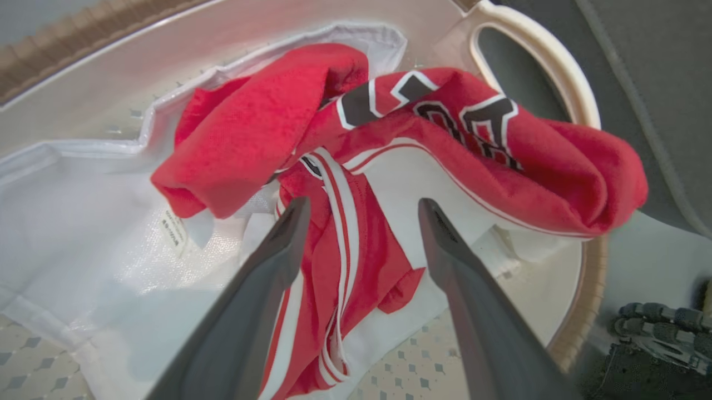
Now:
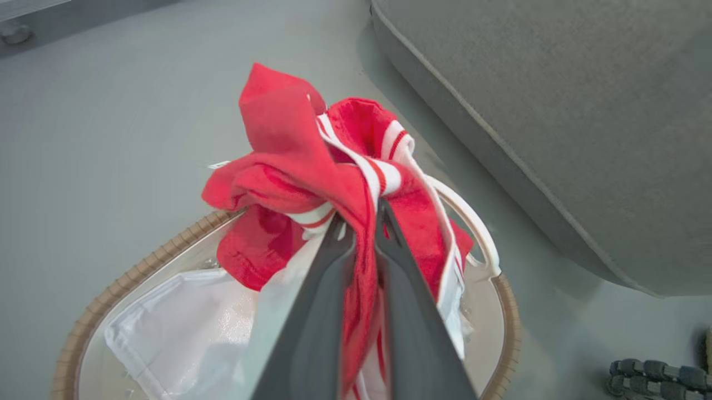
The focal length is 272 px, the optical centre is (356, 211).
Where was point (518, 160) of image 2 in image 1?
[606, 36]
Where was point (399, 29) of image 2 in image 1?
out of view
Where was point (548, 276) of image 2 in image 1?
hidden
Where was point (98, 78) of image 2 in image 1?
out of view
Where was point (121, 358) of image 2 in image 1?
out of view
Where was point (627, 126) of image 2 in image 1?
out of view
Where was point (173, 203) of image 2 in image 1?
hidden
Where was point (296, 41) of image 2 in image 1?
out of view
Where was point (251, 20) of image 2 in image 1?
out of view
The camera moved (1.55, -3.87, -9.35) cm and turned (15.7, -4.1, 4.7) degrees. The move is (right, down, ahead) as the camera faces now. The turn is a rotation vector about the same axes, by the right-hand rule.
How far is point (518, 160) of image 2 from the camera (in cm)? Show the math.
In image 1: (606, 36)
Lens distortion: too large to triangulate
Depth by eye ≈ 31.9 cm
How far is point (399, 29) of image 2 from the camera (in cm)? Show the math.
In image 1: out of view, so can't triangulate
Depth by eye ≈ 34.7 cm
